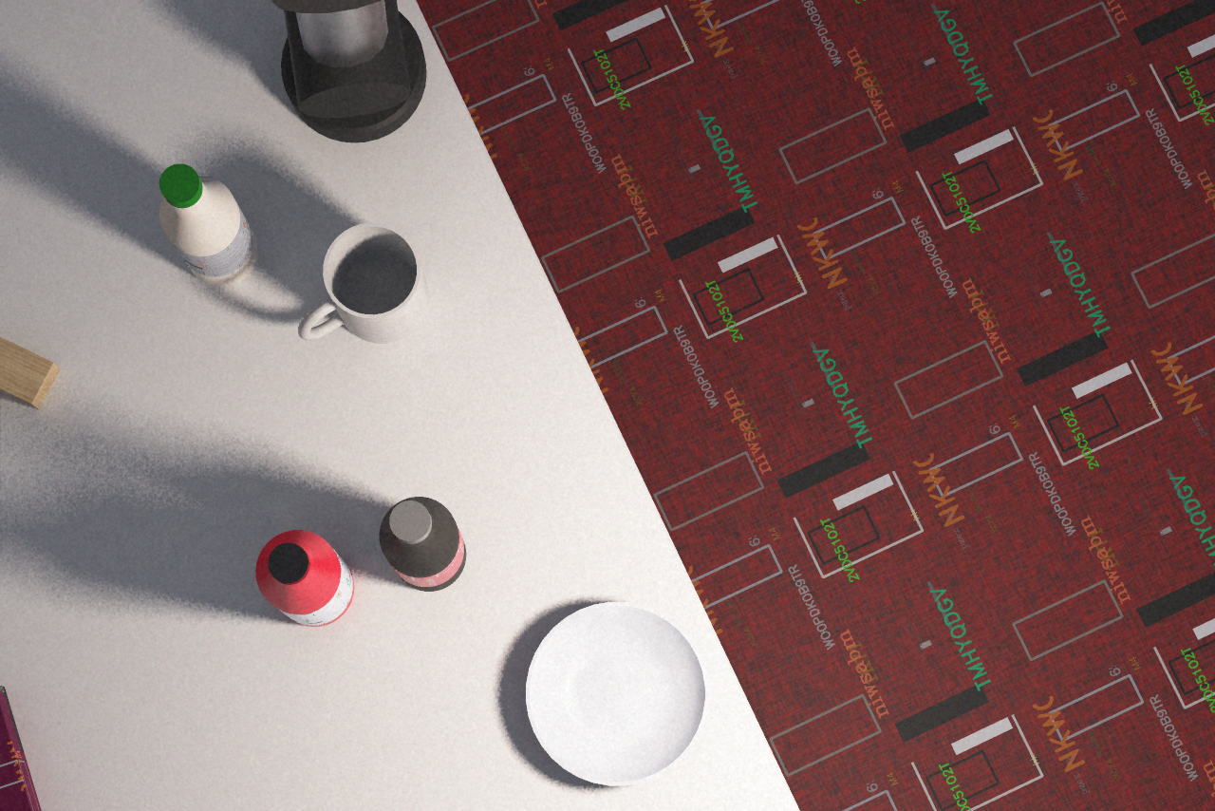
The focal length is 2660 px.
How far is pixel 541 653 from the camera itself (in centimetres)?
212.1

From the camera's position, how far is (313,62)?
6.880 feet

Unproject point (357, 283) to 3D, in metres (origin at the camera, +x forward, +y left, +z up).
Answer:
(2.197, 0.207, 0.101)

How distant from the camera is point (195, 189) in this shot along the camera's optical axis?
6.483 feet

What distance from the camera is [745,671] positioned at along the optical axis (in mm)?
2759

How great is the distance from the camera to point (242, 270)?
2175 millimetres

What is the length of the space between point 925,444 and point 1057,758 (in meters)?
0.352

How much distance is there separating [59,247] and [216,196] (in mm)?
227

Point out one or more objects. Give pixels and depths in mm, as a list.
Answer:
- mug [371,286]: 2196 mm
- bottle [305,578]: 1988 mm

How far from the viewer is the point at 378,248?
7.138 feet

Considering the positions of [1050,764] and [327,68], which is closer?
[327,68]

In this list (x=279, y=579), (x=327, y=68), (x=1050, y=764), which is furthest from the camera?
(x=1050, y=764)

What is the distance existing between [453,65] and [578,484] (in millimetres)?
825

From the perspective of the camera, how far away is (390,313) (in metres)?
2.088

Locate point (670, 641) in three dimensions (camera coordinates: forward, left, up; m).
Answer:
(2.135, -0.051, -0.189)

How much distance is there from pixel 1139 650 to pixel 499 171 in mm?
841

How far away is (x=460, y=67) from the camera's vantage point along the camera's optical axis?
9.394 feet

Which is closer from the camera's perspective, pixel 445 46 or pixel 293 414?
pixel 293 414
